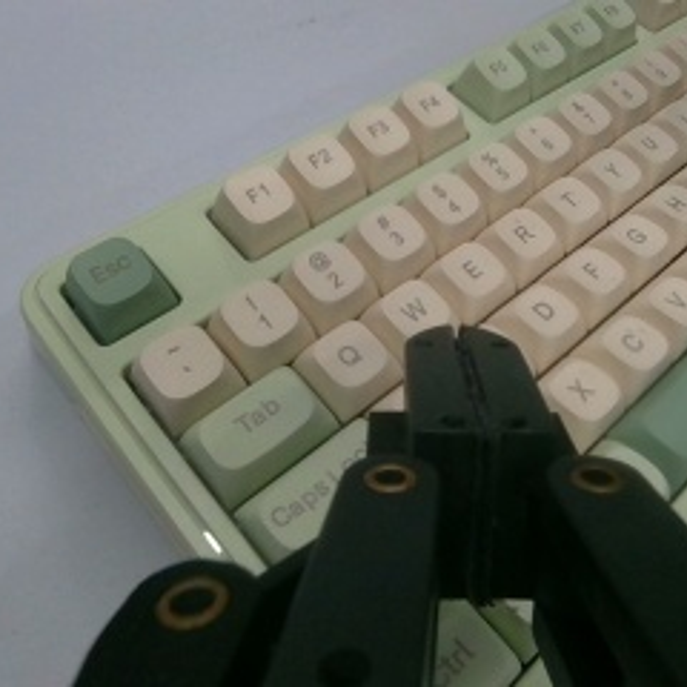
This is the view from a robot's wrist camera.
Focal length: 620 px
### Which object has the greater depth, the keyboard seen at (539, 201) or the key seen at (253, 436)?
I'd go with the keyboard.

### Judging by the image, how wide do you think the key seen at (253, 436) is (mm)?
16 mm or so.

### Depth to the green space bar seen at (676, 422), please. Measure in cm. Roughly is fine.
Its depth is about 13 cm.

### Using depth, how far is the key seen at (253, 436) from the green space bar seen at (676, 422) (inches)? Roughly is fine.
About 4 in apart.

